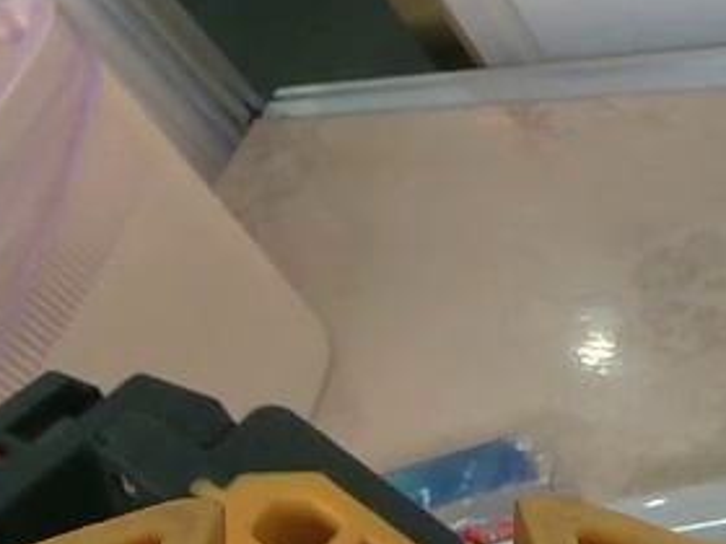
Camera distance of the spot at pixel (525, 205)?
~69.4 centimeters

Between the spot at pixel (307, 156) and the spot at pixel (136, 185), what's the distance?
~33.2 centimeters

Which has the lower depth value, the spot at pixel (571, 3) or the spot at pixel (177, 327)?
the spot at pixel (177, 327)

